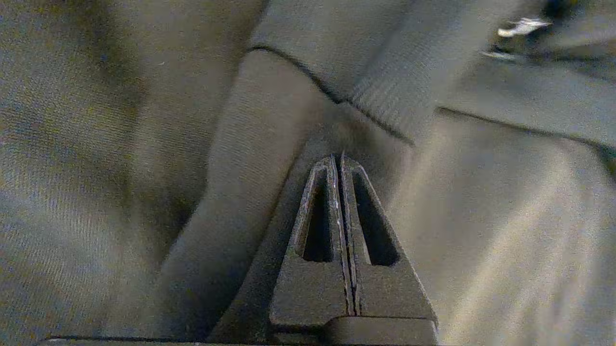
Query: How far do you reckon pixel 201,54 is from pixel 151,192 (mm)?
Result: Best guess: 60 millimetres.
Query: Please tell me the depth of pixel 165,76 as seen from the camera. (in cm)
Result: About 12.3 centimetres from the camera.
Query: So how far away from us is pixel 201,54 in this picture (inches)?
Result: It's about 5.0 inches away.
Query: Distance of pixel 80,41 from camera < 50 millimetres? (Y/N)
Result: N
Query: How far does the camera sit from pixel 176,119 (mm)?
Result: The camera is 125 millimetres from pixel 176,119.
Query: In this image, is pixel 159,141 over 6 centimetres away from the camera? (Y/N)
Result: Y
